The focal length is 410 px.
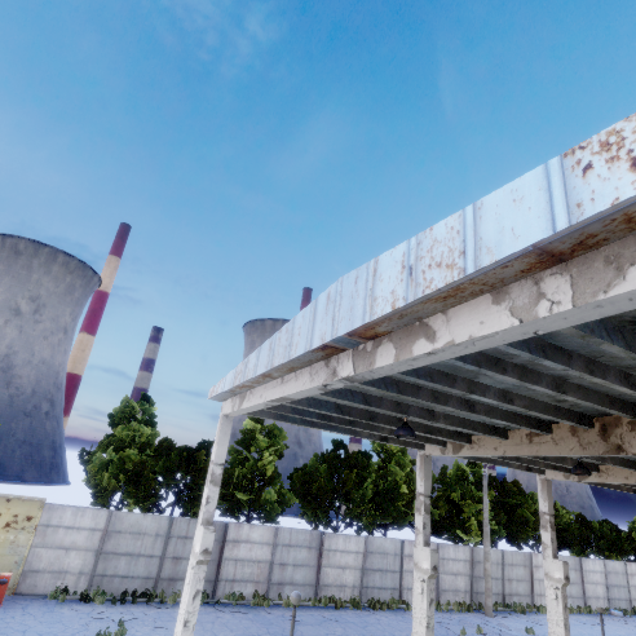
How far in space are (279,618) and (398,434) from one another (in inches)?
647

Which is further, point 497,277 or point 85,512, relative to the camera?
point 85,512

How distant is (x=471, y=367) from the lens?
6792mm

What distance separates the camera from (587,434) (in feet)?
31.6

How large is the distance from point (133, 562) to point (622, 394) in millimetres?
21946

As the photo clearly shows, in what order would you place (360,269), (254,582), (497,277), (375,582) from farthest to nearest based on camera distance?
(375,582)
(254,582)
(360,269)
(497,277)

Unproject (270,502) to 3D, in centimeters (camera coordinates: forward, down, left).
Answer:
(2686, 1198, 310)

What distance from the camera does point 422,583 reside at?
12.6 m

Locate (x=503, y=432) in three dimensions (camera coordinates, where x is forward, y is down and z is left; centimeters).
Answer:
(1135, 309, -499)

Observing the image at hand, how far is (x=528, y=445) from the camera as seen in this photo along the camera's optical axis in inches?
426

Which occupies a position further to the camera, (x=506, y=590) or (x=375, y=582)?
(x=506, y=590)

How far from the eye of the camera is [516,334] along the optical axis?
3750 millimetres

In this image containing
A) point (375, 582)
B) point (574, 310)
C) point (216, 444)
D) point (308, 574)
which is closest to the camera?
point (574, 310)

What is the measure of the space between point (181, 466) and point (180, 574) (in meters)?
5.58

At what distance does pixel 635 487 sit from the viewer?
17.2 metres

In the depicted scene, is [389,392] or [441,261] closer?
[441,261]

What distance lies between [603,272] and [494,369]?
162 inches

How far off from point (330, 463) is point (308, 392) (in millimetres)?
21588

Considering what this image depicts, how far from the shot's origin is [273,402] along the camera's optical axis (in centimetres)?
853

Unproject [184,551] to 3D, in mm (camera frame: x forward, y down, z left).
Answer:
(21339, 12131, 6972)

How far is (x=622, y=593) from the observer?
35889 mm

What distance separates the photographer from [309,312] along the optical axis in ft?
22.0

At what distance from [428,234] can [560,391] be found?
4.98 meters
